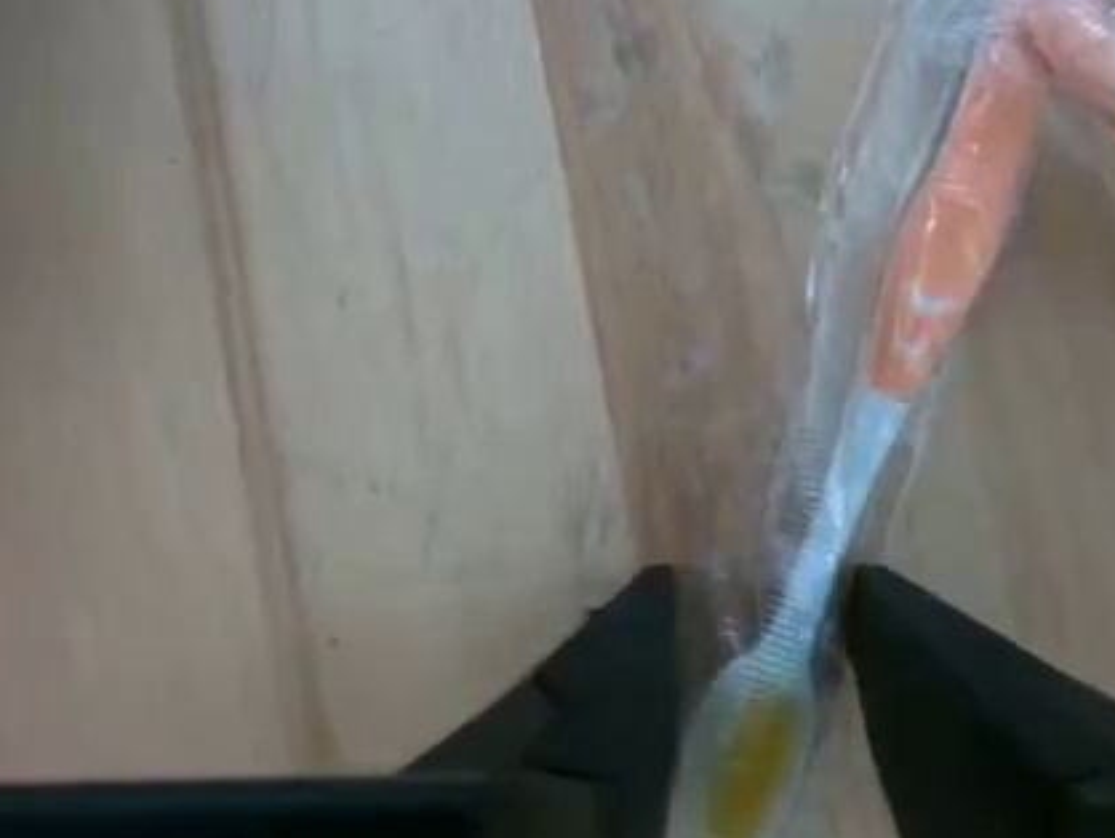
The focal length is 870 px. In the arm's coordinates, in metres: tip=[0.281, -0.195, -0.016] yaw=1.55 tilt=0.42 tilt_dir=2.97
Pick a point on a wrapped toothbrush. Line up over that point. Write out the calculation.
Wrapped toothbrush: pixel (849, 463)
Where the gripper would land: (761, 594)
Error right in the picture ≈ 0.009 m
Error up in the picture ≈ 0.016 m
Picture right, in the arm's axes = (cos(yaw), sin(yaw)) = (cos(1.55), sin(1.55)) = (0.021, 1.000)
Picture up, in the arm's axes = (-sin(yaw), cos(yaw)) = (-1.000, 0.021)
Move = error right · picture right + error up · picture up = 0.009 · (0.021, 1.000) + 0.016 · (-1.000, 0.021) = (-0.016, 0.009) m
Goal = tip + move = (0.281, -0.195) + (-0.016, 0.009) = (0.265, -0.186) m
Distance to move = √((-0.016)² + 0.009²) = 0.018 m
Lined up already (within 0.02 m)? 0.018 < 0.02, so yes
